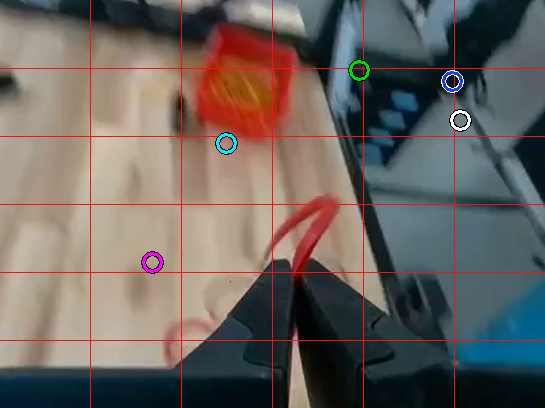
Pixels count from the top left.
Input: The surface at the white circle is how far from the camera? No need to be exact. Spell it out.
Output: Two hundred fifty centimetres
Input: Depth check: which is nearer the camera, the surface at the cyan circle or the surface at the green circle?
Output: The surface at the cyan circle
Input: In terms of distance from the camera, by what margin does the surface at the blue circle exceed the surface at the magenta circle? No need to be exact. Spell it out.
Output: Thirty-seven centimetres
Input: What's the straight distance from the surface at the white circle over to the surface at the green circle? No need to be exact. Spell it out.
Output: Two hundred three centimetres
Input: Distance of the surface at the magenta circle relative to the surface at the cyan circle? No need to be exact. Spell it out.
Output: Nineteen centimetres
